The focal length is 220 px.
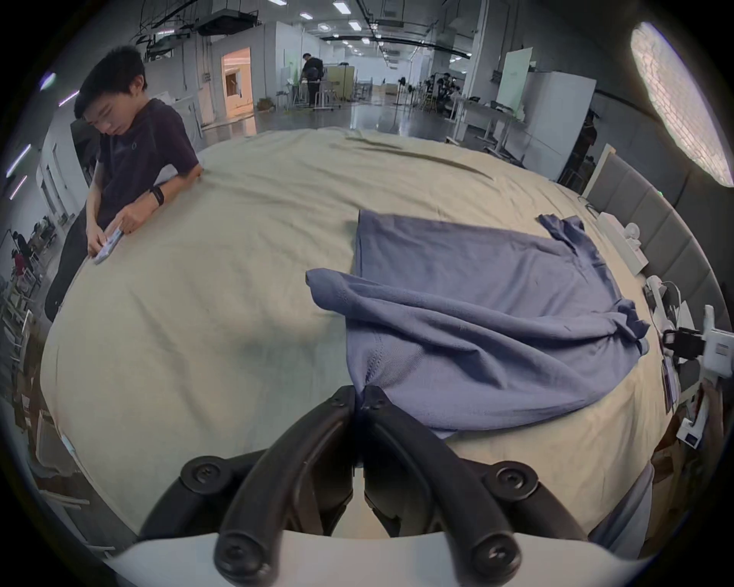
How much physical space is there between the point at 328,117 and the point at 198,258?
14.547ft

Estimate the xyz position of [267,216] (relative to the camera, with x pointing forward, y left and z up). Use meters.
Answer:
(0.305, 0.157, 0.123)

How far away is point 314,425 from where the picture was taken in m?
0.07

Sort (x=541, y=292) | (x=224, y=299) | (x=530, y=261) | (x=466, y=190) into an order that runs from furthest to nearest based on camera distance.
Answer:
(x=466, y=190)
(x=530, y=261)
(x=541, y=292)
(x=224, y=299)

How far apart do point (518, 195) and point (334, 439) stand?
2.218 ft

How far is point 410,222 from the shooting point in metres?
0.31

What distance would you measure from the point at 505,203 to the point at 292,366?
539 millimetres

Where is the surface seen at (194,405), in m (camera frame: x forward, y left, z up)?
(0.143, 0.161, -0.104)

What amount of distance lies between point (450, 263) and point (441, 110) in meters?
6.81

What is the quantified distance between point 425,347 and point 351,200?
0.895 feet

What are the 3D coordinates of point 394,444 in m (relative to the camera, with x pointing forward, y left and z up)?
(0.062, -0.009, -0.051)

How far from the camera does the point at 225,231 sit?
28.3cm

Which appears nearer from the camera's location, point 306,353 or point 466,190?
point 306,353

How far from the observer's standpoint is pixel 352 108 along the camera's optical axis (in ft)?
12.39

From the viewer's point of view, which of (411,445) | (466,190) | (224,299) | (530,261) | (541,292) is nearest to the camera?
(411,445)

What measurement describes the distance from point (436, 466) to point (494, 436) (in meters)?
0.16

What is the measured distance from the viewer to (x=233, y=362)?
175 mm

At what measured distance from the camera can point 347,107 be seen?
12.637 ft

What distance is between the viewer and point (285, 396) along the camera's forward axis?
164 millimetres

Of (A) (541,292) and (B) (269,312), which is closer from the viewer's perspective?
(B) (269,312)

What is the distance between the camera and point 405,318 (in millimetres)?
179

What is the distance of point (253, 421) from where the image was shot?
14.7 centimetres

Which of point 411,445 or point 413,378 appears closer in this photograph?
point 411,445
